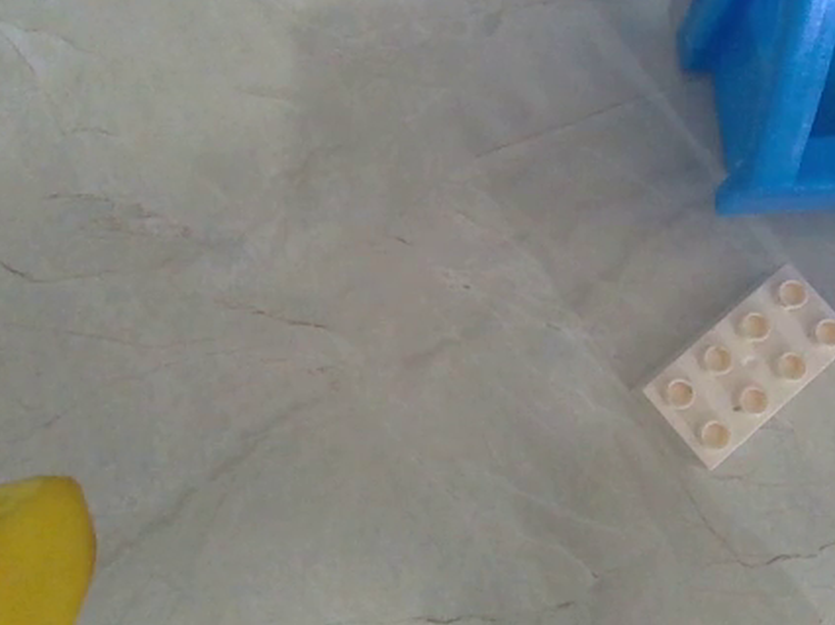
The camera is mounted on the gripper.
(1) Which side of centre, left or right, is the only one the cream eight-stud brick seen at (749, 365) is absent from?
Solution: left
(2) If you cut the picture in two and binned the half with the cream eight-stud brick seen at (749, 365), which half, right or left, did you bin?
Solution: right
